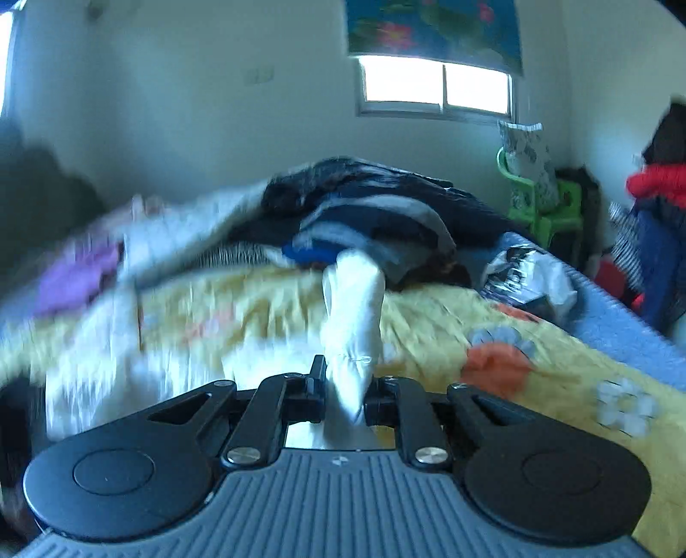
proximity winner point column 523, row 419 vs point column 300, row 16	Point column 523, row 419.
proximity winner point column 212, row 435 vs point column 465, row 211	Point column 212, row 435.
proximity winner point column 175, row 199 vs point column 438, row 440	Point column 438, row 440.
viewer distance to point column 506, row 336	37.9 cm.
